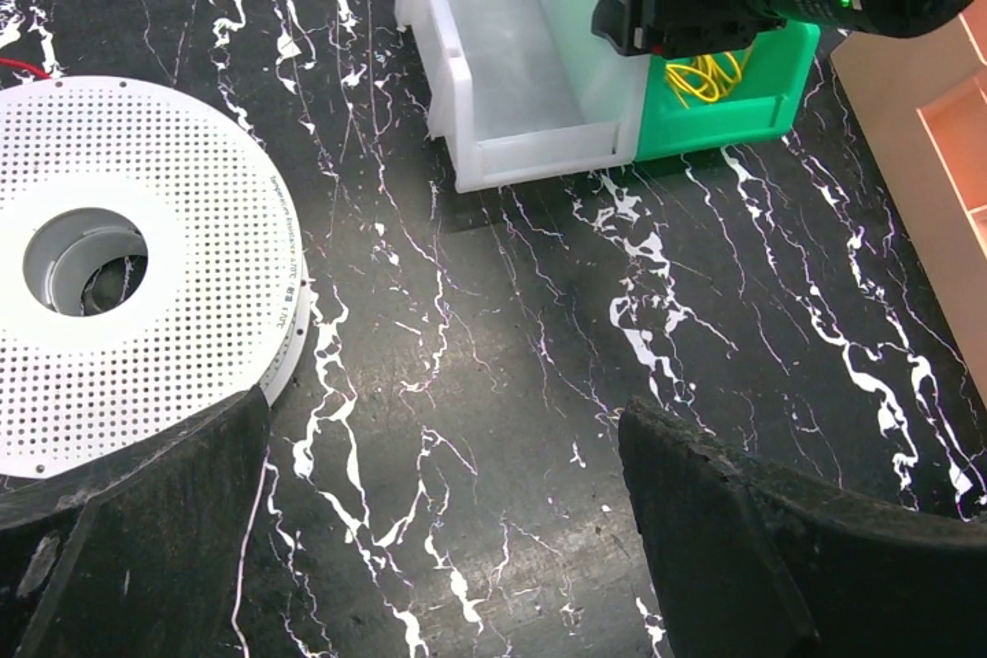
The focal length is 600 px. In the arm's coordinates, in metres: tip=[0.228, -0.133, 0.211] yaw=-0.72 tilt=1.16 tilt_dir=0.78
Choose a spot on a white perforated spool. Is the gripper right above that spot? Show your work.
White perforated spool: at (25, 387)
Going straight down, the gripper lands at: (384, 459)
Gap right in the image ≈ -0.162 m
Gap up in the image ≈ 0.023 m
Image right, in the arm's axes = (cos(yaw), sin(yaw)) = (cos(-0.72), sin(-0.72)) = (0.752, -0.659)
Image up, in the arm's axes = (-sin(yaw), cos(yaw)) = (0.659, 0.752)
Move = gap right × image right + gap up × image up = -0.162 × (0.752, -0.659) + 0.023 × (0.659, 0.752) = (-0.107, 0.124) m
New position = tip + move = (0.228, -0.133) + (-0.107, 0.124) = (0.121, -0.009) m
Distance to move = √((-0.107)² + 0.124²) = 0.164 m
Lined up (within 0.02 m)? 0.164 ≥ 0.02, so no
